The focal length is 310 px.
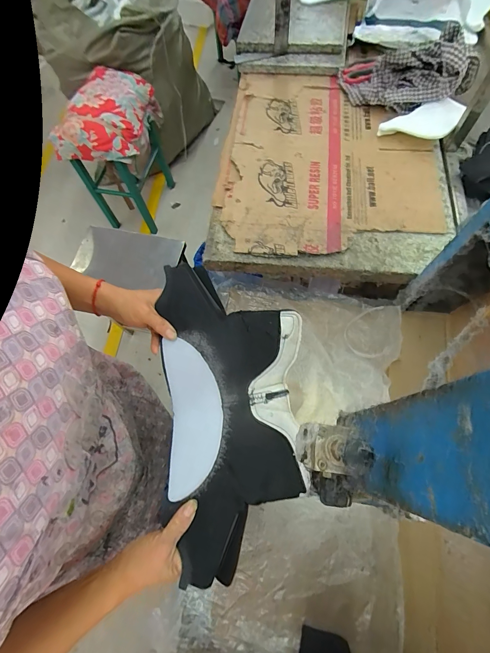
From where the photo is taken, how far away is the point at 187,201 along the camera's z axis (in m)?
1.636

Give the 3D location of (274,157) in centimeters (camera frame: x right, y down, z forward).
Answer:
(7.2, -40.6, 74.3)

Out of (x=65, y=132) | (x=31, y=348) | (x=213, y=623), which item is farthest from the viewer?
(x=65, y=132)

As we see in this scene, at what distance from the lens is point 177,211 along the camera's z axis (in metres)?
1.613

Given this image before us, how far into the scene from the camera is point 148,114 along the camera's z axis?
127.2cm

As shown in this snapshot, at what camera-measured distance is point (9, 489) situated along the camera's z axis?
0.202 meters

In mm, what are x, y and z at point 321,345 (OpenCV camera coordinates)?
(162, 41, 655)

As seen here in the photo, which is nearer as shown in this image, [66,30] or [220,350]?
[220,350]

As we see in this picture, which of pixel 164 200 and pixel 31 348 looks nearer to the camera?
pixel 31 348

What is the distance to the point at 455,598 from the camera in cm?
45.9

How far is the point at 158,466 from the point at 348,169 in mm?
765

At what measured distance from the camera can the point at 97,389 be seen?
0.343 meters

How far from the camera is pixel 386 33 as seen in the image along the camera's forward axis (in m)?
0.824

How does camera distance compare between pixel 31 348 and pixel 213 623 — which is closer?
pixel 31 348

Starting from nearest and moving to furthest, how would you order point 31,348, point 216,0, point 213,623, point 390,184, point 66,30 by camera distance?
point 31,348
point 213,623
point 390,184
point 66,30
point 216,0

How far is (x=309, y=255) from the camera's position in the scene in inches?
24.83

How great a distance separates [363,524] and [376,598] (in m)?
0.116

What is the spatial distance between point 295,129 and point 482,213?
53.4cm

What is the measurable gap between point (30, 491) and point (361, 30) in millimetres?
1214

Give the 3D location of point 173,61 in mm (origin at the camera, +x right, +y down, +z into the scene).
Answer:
(-310, -1155, 1351)

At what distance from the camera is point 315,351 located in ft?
2.165

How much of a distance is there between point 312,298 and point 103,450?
0.527 meters

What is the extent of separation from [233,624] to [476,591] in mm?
364
